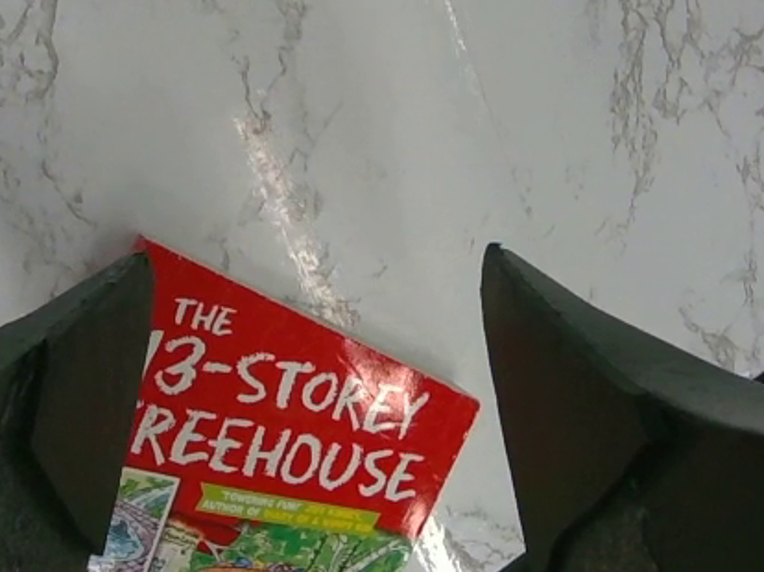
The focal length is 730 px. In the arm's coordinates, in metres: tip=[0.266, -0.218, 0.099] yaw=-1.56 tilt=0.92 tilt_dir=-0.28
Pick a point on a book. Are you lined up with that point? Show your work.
Book: at (294, 452)
Where the gripper would land if it went straight down: (220, 236)
Offset right in the picture ≈ 0.020 m
Offset up in the picture ≈ -0.068 m
Picture right, in the arm's axes = (cos(yaw), sin(yaw)) = (cos(-1.56), sin(-1.56)) = (0.011, -1.000)
Picture up, in the arm's axes = (-sin(yaw), cos(yaw)) = (1.000, 0.011)
Move = offset right · picture right + offset up · picture up = 0.020 · (0.011, -1.000) + (-0.068) · (1.000, 0.011) = (-0.068, -0.021) m
New position = tip + move = (0.266, -0.218) + (-0.068, -0.021) = (0.198, -0.239) m
Length of the move = √((-0.068)² + (-0.021)²) = 0.071 m
Lined up (within 0.02 m)? 0.071 ≥ 0.02, so no
